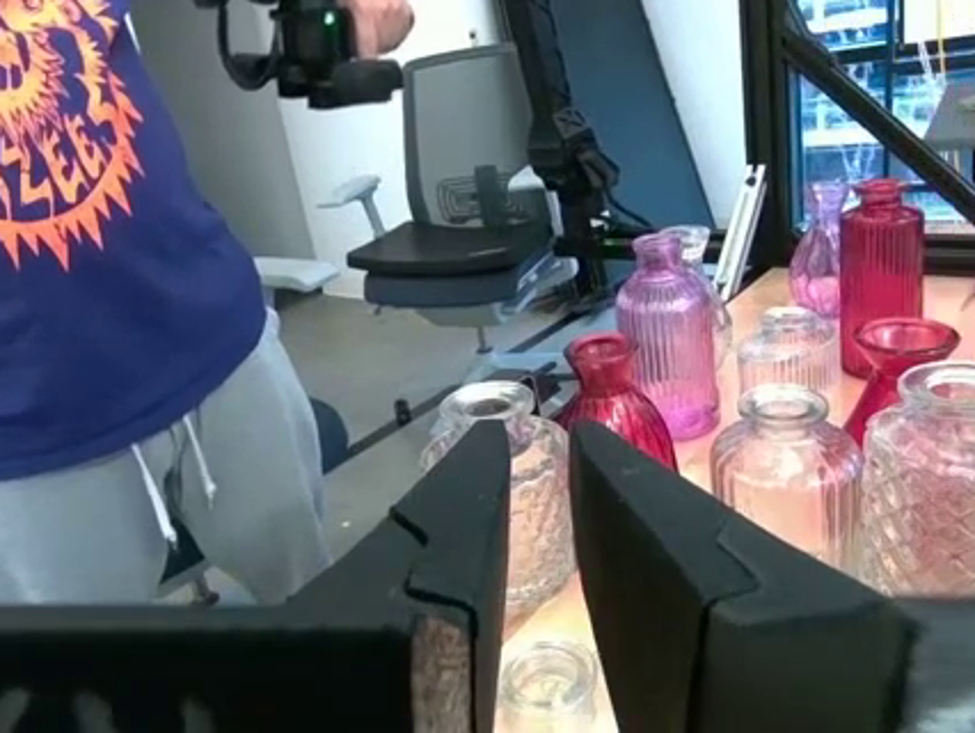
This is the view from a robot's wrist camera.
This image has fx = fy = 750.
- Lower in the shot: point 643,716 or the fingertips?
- point 643,716
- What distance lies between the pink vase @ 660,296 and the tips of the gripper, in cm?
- 37.2cm
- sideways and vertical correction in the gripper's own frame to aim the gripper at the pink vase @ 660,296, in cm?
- right: 10.5cm, down: 9.2cm
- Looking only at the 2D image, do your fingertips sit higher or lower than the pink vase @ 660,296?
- lower
